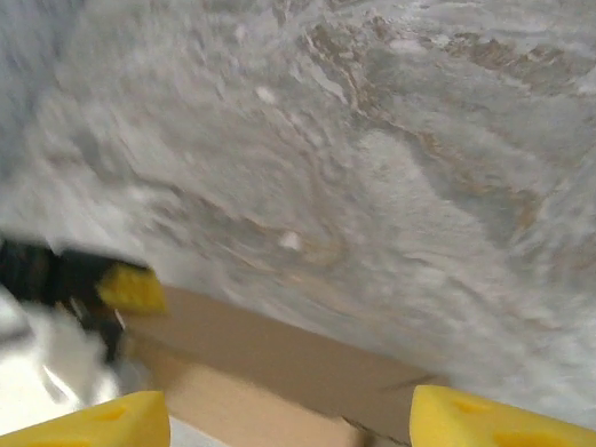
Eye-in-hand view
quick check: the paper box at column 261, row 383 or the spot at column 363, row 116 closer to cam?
the paper box at column 261, row 383
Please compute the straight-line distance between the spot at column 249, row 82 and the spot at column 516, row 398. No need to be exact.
41cm
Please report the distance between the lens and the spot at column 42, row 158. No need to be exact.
66cm
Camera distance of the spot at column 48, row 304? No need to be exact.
20cm
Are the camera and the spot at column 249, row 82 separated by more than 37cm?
yes
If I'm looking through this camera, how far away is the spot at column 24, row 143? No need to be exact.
70cm
